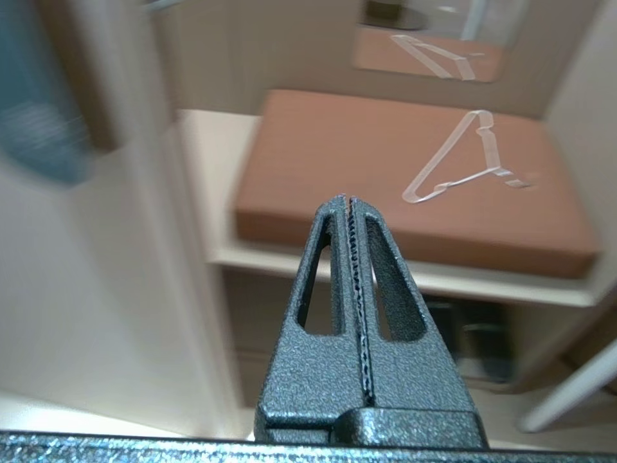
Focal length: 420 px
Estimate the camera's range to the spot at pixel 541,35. 0.914 m
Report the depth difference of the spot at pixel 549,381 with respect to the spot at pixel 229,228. 0.286 m
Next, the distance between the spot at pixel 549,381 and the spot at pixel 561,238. 0.553 m
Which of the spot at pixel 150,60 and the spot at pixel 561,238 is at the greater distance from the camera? the spot at pixel 561,238
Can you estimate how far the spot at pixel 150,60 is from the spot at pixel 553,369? 1.235 m
